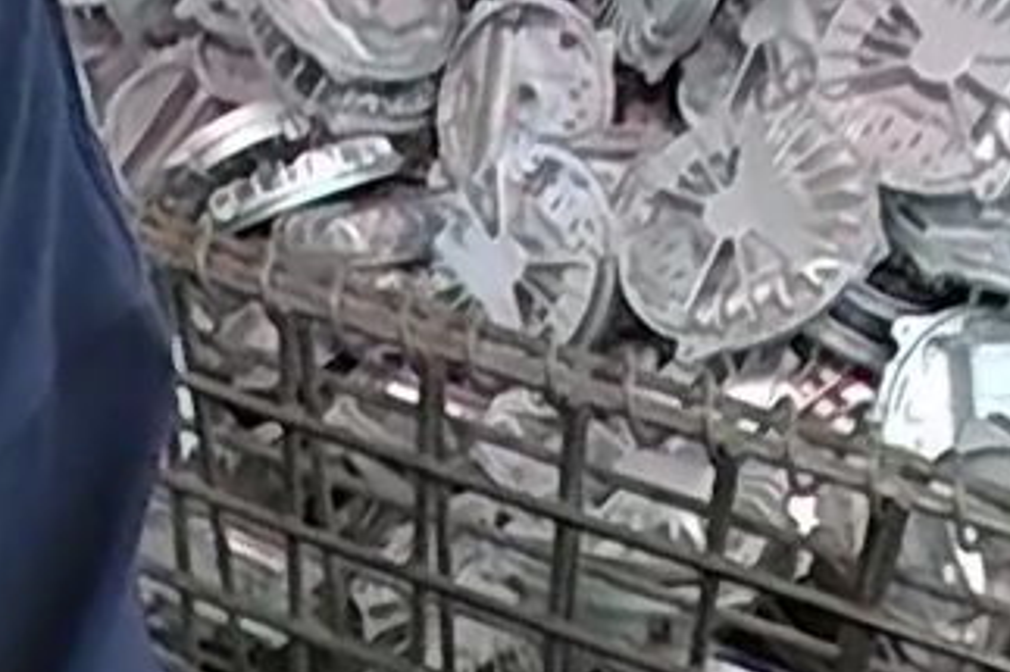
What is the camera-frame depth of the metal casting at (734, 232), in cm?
75.4
